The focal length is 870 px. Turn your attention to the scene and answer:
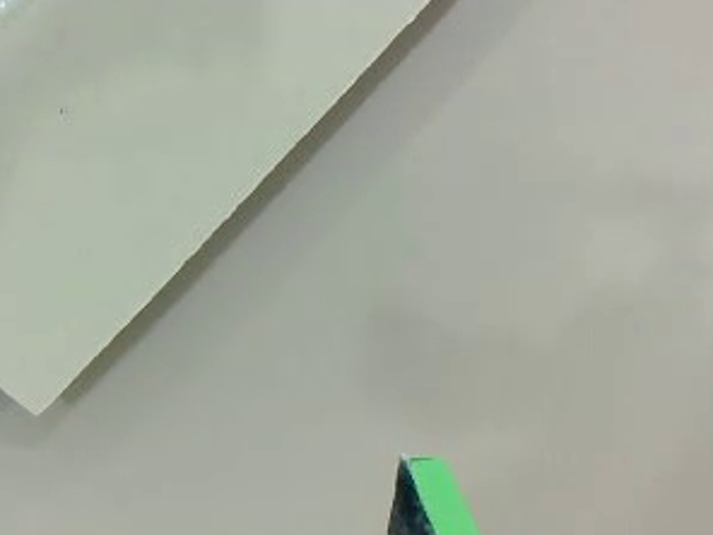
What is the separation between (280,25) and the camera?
35.6 centimetres

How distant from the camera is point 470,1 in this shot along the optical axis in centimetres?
42.7

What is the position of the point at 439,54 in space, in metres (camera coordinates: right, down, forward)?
(0.043, -0.105, 0.421)

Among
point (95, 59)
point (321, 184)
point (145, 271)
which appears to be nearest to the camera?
point (95, 59)

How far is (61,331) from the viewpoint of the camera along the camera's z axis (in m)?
0.345

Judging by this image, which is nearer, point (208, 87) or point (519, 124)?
point (208, 87)

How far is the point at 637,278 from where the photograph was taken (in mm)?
428

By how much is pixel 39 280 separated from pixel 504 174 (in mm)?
224

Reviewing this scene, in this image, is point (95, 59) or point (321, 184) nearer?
point (95, 59)

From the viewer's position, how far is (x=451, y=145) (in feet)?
1.371

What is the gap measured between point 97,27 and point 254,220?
12.3 cm

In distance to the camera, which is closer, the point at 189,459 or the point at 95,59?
the point at 95,59

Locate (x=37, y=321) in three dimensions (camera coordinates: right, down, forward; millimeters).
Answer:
(-130, 23, 338)

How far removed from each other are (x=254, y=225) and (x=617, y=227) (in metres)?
0.183

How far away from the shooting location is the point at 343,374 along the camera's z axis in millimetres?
400

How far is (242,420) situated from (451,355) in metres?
0.103

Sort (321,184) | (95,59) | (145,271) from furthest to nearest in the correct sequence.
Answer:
(321,184) → (145,271) → (95,59)

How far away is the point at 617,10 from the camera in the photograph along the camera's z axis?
0.441 metres

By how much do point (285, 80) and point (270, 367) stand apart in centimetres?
12.9

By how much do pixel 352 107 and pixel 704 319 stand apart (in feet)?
0.697

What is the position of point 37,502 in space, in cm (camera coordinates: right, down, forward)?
(-14.5, 11.0, 37.2)

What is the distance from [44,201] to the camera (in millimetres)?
323

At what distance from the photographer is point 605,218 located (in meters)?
0.428
